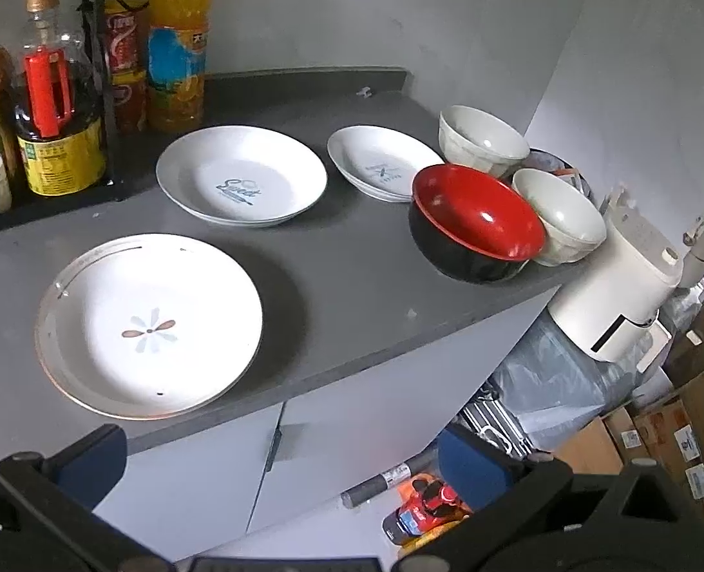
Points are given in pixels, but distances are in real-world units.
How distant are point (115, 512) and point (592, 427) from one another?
2.797 feet

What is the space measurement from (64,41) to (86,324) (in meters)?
0.293

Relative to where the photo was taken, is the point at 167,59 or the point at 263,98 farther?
the point at 263,98

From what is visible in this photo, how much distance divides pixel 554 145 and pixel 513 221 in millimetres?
828

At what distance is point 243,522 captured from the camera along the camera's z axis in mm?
795

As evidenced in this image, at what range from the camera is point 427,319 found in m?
0.511

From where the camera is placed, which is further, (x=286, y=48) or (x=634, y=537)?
(x=286, y=48)

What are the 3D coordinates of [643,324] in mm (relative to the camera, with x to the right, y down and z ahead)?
(575, 65, 816)

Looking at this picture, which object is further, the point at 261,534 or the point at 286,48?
the point at 261,534

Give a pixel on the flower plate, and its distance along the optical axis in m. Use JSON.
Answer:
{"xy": [149, 327], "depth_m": 0.409}

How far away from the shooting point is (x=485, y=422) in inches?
42.21

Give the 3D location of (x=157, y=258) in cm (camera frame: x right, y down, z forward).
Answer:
(-18.9, -2.8, 44.4)

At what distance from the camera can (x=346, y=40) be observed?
0.774m

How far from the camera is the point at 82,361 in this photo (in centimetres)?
36.2

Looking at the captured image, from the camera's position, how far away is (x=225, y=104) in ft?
2.365

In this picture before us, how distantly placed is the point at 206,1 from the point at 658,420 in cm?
114.0

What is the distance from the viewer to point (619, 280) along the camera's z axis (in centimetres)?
78.8

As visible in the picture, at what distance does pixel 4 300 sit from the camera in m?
0.388
